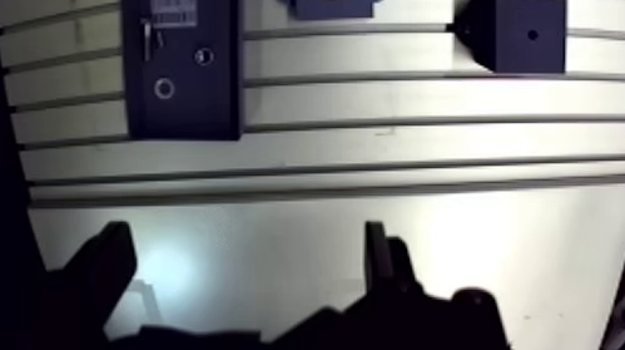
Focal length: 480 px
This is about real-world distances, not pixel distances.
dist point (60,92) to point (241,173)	24.1 cm
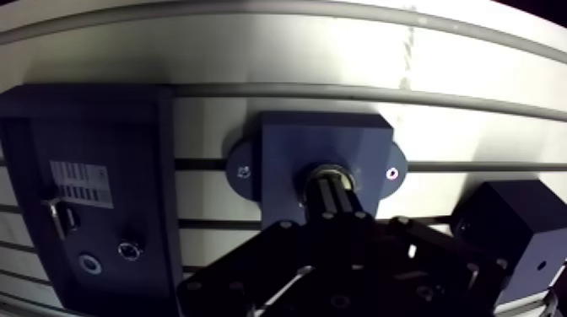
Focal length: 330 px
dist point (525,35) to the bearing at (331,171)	17.7 cm
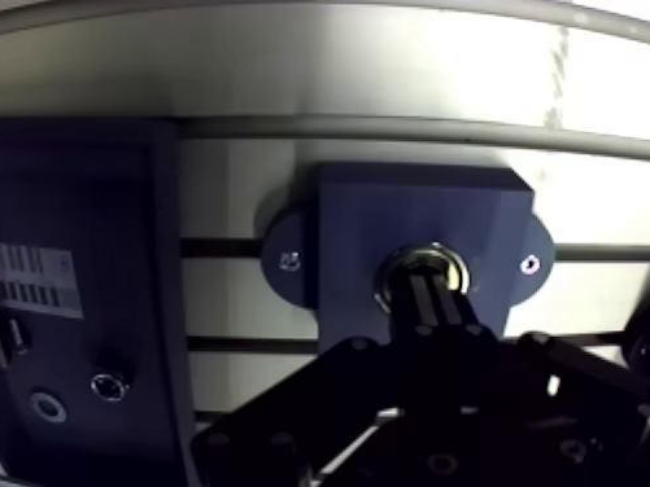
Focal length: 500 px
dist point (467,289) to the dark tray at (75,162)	14.4 cm
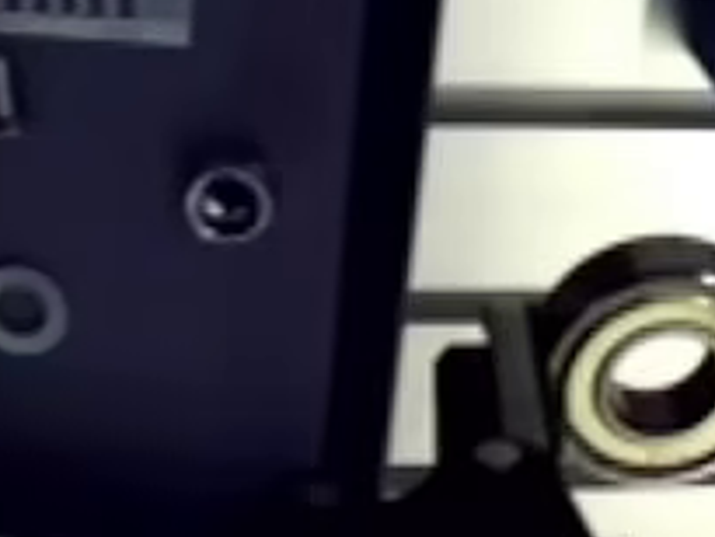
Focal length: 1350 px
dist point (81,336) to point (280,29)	8.9 cm
